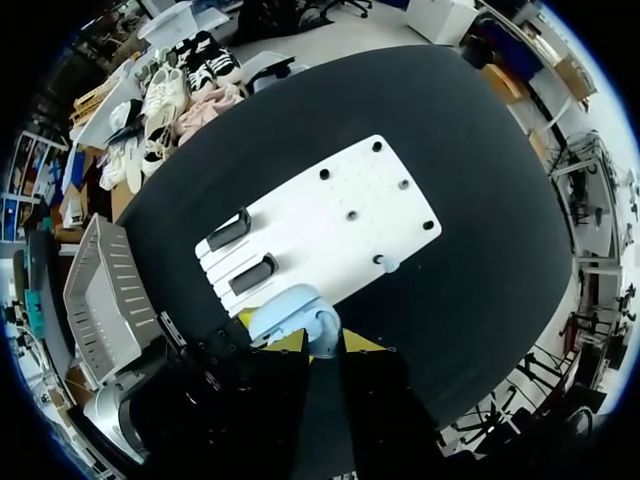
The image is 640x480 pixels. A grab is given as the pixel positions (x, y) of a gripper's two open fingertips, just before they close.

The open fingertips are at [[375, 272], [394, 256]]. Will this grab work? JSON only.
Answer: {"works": true}

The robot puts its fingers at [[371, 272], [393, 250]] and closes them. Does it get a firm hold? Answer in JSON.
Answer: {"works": true}

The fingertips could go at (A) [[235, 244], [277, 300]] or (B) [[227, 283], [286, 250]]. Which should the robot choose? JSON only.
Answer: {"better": "B", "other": "blocked"}

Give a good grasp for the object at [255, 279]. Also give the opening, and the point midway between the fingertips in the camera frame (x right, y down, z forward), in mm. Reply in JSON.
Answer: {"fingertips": [[239, 300], [273, 241]], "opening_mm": 86, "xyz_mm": [-83, 25, 243]}

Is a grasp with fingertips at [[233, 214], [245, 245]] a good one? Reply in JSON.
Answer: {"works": true}

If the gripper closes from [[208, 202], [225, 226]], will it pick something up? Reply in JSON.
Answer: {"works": false, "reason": "finger_hits_object"}

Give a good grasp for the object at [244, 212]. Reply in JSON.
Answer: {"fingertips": [[227, 219], [243, 247]]}

